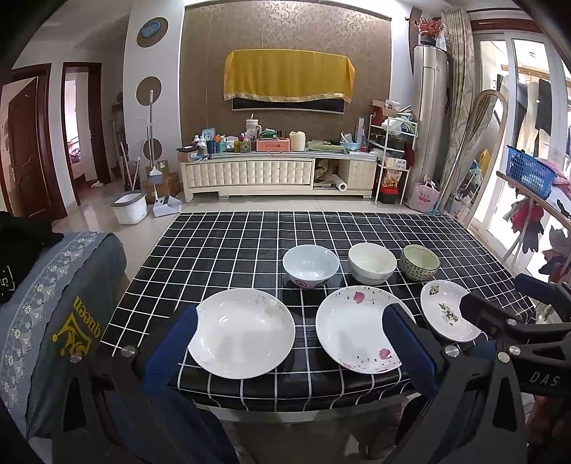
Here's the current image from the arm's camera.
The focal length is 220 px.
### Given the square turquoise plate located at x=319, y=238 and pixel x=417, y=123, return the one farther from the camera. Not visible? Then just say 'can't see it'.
can't see it

